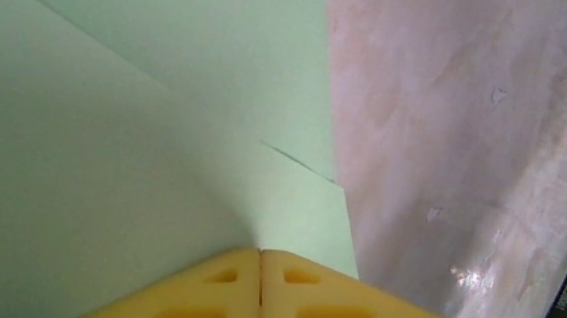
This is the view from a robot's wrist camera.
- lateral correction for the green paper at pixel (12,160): left
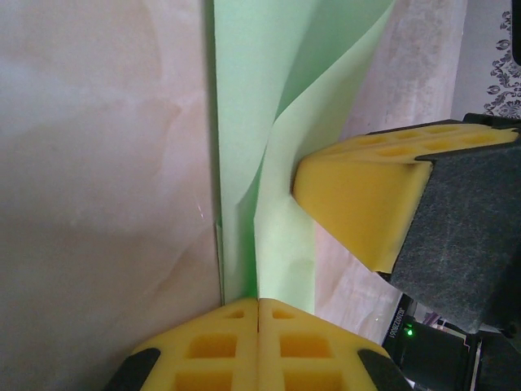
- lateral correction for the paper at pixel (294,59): right
